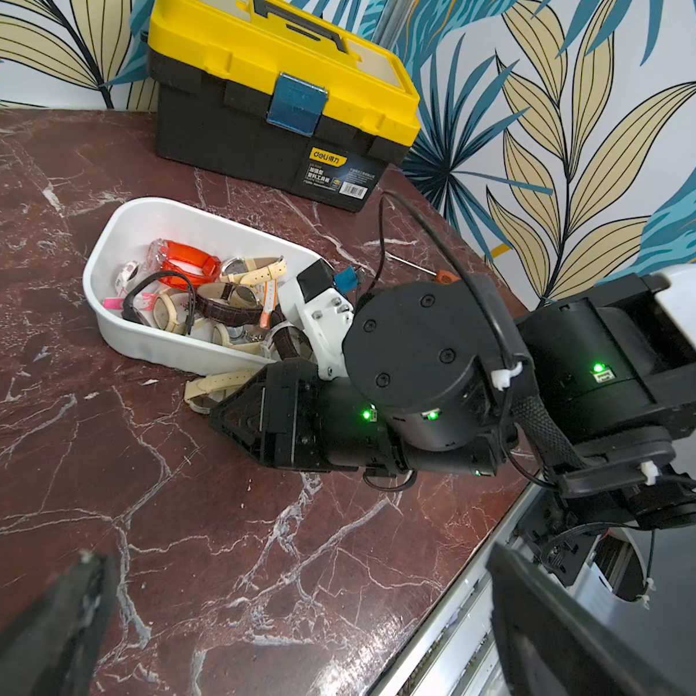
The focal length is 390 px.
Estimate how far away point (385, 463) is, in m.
0.234
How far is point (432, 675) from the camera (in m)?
0.321
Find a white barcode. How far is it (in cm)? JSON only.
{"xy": [353, 190], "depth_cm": 61.7}
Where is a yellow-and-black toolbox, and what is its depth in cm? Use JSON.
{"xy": [281, 102], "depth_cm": 49.0}
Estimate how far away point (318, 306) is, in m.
0.286
